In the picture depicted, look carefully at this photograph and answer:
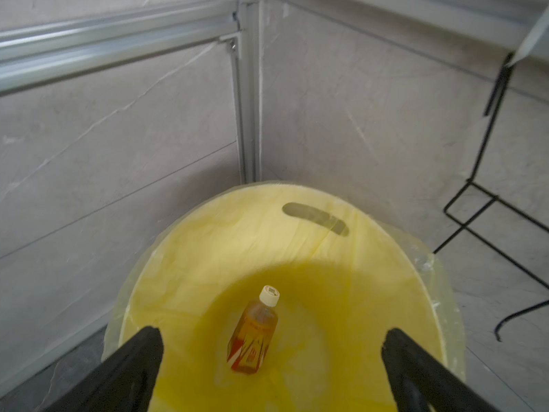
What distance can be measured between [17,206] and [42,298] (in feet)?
0.571

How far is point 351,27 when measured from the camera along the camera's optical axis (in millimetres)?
216

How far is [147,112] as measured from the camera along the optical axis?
0.301 meters

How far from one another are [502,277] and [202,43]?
0.400 m

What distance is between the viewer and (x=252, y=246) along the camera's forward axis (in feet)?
0.914

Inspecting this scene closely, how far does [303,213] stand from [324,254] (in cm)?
5.1

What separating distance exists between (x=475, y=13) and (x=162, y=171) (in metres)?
0.377

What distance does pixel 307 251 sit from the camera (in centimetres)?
27.1

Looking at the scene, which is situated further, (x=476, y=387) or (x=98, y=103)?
(x=476, y=387)

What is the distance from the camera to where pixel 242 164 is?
46.9 centimetres

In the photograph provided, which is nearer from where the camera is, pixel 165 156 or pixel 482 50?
pixel 482 50

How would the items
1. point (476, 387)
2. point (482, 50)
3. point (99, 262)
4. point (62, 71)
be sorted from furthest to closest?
point (99, 262), point (476, 387), point (62, 71), point (482, 50)

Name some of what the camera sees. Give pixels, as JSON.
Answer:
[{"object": "orange-tinted bottle", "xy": [253, 335]}]

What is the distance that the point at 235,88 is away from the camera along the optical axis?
36.0 centimetres

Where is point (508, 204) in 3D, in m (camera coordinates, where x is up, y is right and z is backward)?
(0.001, 0.182, -0.182)

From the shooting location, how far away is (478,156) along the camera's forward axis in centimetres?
18.4

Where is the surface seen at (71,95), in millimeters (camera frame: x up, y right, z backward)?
(109, -215, -242)

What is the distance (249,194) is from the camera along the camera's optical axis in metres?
0.242
